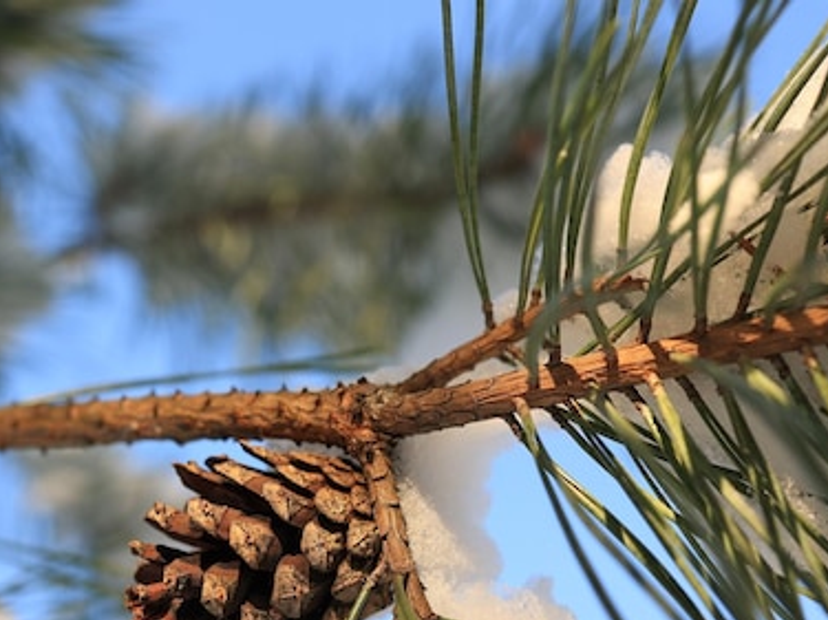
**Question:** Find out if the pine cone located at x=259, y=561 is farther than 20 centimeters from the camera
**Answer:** yes

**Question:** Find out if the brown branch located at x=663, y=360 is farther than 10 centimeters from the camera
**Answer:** yes

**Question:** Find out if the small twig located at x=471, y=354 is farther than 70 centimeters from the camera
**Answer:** no

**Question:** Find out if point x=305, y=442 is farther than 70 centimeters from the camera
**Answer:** no

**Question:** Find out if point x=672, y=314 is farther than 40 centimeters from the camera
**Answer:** no

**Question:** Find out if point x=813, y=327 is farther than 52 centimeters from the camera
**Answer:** no

